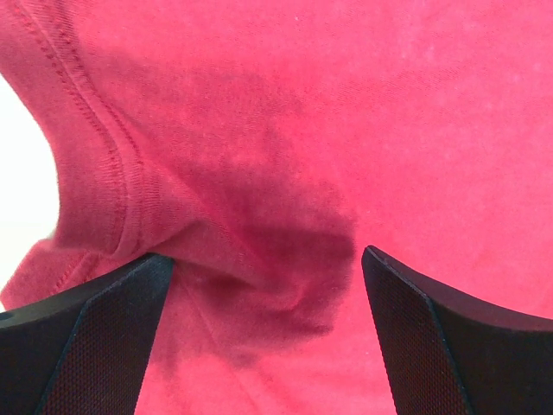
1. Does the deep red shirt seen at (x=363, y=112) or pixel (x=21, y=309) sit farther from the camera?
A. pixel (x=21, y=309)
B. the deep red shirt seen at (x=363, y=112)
B
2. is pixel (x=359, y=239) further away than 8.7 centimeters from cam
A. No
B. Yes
B
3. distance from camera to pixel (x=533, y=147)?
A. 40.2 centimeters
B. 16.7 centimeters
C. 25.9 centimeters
B
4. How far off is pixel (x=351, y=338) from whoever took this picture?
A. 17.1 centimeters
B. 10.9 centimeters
A
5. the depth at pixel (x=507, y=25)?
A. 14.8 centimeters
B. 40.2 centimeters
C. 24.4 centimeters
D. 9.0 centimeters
A
